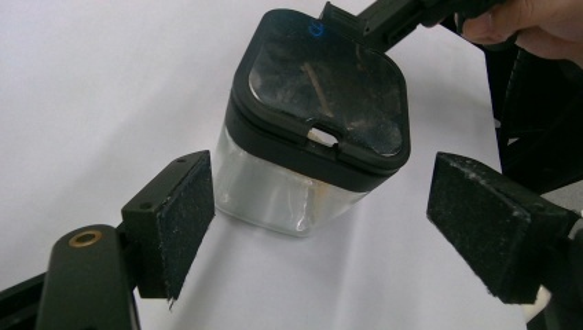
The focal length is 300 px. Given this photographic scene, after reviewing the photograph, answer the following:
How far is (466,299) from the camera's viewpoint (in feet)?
0.657

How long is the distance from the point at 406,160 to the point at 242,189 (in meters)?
0.073

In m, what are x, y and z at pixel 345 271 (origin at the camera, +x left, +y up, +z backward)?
(-0.033, -0.064, -0.179)

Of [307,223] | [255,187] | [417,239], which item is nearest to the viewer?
[255,187]

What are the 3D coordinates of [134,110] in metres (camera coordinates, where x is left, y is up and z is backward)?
(0.097, 0.034, -0.182)

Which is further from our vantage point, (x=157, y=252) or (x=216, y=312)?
(x=216, y=312)

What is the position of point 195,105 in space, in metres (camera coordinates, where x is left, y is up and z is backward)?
(0.064, 0.040, -0.200)

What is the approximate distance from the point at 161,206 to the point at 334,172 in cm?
6.6

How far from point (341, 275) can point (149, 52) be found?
197mm

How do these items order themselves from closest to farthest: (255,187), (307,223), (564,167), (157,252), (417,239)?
(157,252), (255,187), (307,223), (417,239), (564,167)

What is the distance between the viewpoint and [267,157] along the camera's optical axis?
0.114 m

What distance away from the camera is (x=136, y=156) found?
16.9cm

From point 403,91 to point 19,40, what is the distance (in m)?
0.224

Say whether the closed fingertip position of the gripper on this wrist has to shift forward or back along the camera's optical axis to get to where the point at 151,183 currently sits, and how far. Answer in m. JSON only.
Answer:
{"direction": "back", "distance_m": 0.033}

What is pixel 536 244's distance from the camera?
0.068m

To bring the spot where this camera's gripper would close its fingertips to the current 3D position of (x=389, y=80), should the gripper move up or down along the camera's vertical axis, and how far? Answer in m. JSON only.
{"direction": "up", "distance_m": 0.042}

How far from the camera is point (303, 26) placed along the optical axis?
0.139 metres

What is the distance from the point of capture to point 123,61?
0.198 m

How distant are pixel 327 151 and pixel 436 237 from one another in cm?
15.3

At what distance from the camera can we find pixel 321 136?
115 mm

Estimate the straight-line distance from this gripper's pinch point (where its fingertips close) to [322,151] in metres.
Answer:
0.007

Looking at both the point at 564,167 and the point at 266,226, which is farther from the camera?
the point at 564,167

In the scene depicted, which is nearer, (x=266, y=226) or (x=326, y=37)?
(x=326, y=37)

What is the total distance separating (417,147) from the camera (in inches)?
10.21

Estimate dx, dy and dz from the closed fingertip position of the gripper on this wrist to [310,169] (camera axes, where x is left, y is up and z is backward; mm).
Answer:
(3, 0, -4)

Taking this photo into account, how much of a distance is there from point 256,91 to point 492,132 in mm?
303

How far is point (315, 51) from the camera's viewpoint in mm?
133
